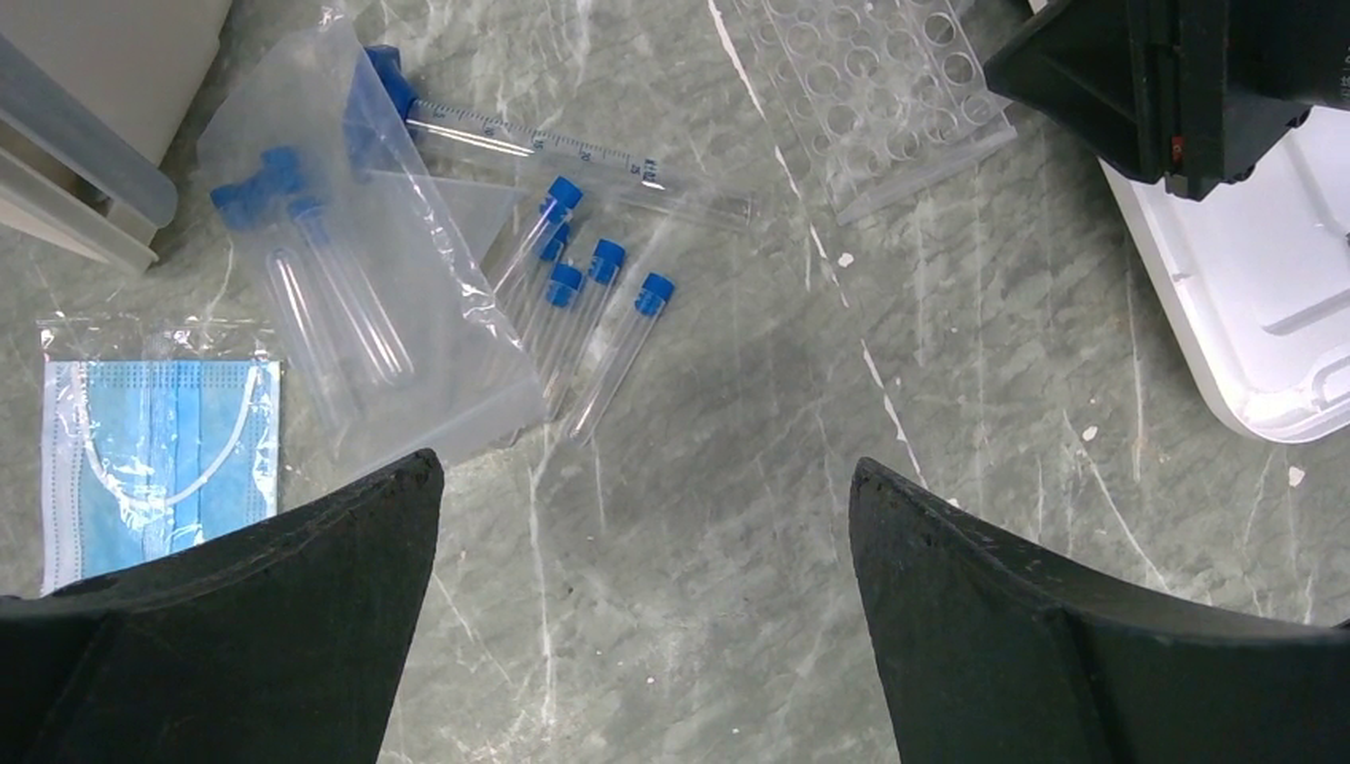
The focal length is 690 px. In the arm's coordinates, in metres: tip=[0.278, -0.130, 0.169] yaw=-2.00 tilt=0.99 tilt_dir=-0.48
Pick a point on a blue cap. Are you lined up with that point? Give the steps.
Blue cap: at (658, 287)
Going straight down, the gripper lands at: (629, 458)
Error right in the image ≈ 0.011 m
Error up in the image ≈ 0.074 m
Image right, in the arm's axes = (cos(yaw), sin(yaw)) = (cos(-2.00), sin(-2.00)) = (-0.416, -0.909)
Image up, in the arm's axes = (-sin(yaw), cos(yaw)) = (0.909, -0.416)
Move = error right · image right + error up · image up = 0.011 · (-0.416, -0.909) + 0.074 · (0.909, -0.416) = (0.063, -0.041) m
Target = tip + move = (0.278, -0.130) + (0.063, -0.041) = (0.341, -0.171) m
Length of the move = √(0.063² + (-0.041)²) = 0.075 m
Lined up (within 0.02 m)? 0.075 ≥ 0.02, so no
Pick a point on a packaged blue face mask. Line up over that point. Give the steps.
Packaged blue face mask: at (156, 425)
Going straight down, the gripper lands at: (629, 458)
Error right in the image ≈ -0.201 m
Error up in the image ≈ 0.010 m
Image right, in the arm's axes = (cos(yaw), sin(yaw)) = (cos(-2.00), sin(-2.00)) = (-0.416, -0.909)
Image up, in the arm's axes = (-sin(yaw), cos(yaw)) = (0.909, -0.416)
Move = error right · image right + error up · image up = -0.201 · (-0.416, -0.909) + 0.010 · (0.909, -0.416) = (0.093, 0.179) m
Target = tip + move = (0.278, -0.130) + (0.093, 0.179) = (0.371, 0.049) m
Length of the move = √(0.093² + 0.179²) = 0.202 m
Already lined up (within 0.02 m)? 0.202 ≥ 0.02, so no
